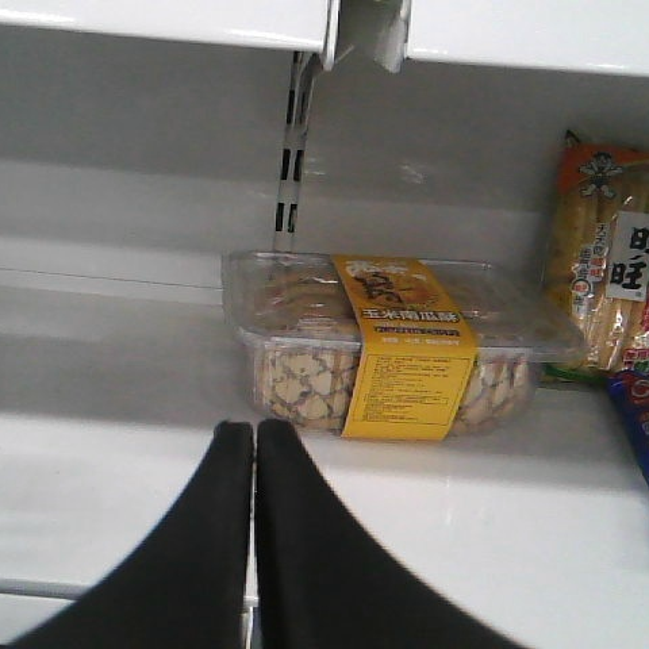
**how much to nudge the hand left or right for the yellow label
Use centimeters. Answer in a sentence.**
For the fingers to line up with the yellow label, the hand should shift 10.5 centimetres to the right.

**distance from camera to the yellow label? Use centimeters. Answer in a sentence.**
The camera sees the yellow label at a depth of 40.9 centimetres.

